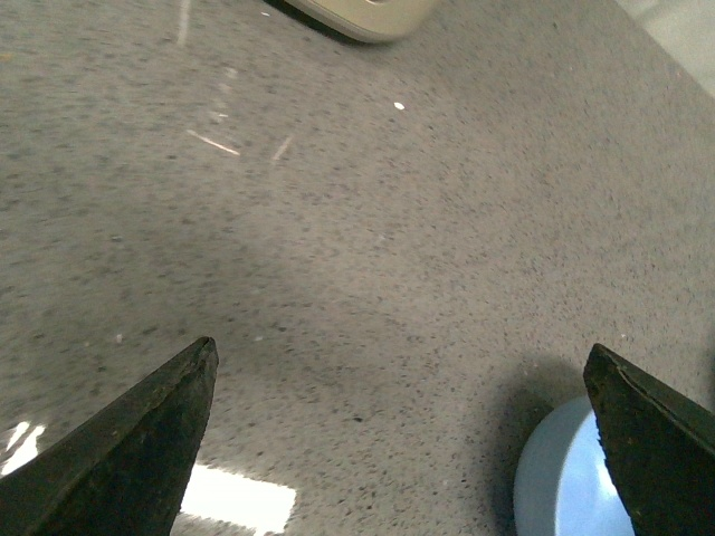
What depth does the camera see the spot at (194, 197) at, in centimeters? 21.9 cm.
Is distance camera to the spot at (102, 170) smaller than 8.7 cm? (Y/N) N.
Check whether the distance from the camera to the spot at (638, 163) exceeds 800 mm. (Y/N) N.
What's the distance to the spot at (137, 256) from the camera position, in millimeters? 202 mm.
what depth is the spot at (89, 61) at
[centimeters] 20.9 cm.
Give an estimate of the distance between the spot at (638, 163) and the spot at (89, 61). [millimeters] 450 mm.
